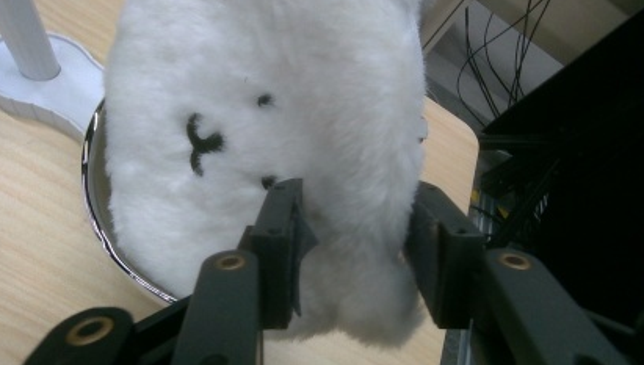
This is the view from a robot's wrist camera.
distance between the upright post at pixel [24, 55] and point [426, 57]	159.3 cm
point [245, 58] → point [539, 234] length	130.3 cm
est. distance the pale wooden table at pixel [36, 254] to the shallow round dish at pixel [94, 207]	8.4 cm
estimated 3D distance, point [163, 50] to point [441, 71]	162.4 cm
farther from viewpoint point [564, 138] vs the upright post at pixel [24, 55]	Point [564, 138]
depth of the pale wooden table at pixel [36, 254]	17.7 cm
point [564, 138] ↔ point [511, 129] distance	18.3 cm
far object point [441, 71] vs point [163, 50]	Point [441, 71]
